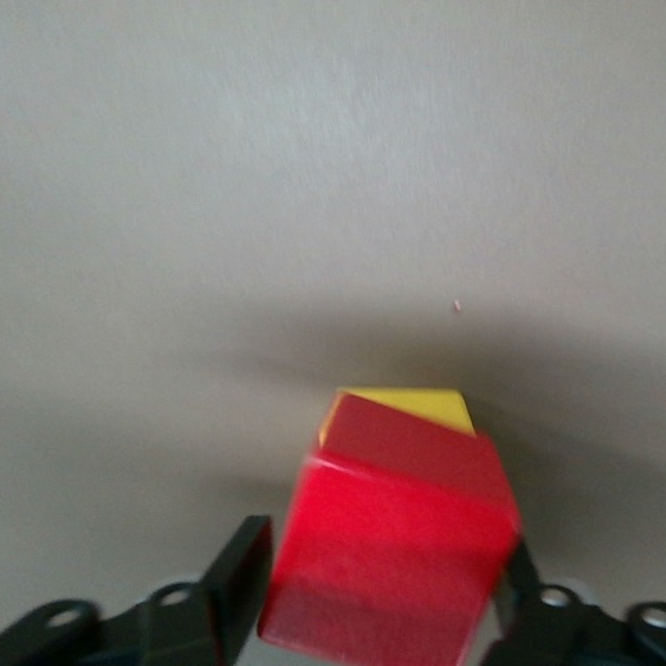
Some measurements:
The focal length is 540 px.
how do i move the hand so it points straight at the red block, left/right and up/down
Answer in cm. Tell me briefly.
It needs 0.8 centimetres to the right and 2.0 centimetres up.
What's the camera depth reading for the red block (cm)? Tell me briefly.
Somewhere near 12.6 centimetres.
